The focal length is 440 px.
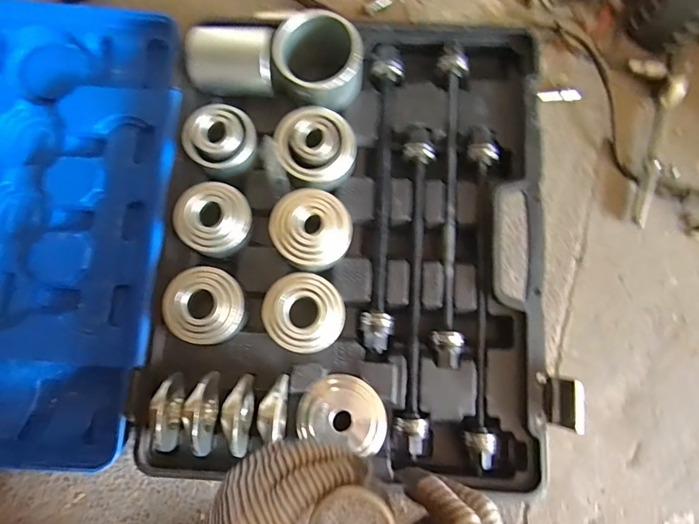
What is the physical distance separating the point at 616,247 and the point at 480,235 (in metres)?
0.17

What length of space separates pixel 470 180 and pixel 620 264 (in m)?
0.20

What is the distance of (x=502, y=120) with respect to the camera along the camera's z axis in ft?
1.60

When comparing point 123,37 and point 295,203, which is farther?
point 123,37

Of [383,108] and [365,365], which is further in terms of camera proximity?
[383,108]

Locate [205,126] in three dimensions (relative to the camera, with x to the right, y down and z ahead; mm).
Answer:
(-149, -140, 447)

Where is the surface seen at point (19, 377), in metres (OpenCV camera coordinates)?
(-0.346, 0.121, 0.447)

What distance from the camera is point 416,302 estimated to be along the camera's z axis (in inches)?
18.13

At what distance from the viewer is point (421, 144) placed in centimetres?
48.3

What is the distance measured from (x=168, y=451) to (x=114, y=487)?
3.73 inches

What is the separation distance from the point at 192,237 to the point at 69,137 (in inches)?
8.44

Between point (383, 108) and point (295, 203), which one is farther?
point (383, 108)

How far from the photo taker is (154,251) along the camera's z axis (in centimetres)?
45.0

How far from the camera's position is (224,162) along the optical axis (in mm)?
454

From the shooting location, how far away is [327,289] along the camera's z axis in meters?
0.43

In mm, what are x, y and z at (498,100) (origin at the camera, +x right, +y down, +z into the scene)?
(166, -181, 495)

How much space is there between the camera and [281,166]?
1.500 ft

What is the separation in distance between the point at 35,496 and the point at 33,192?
0.33 meters

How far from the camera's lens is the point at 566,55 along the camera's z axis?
0.56m

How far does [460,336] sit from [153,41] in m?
0.48

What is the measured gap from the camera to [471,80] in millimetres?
497
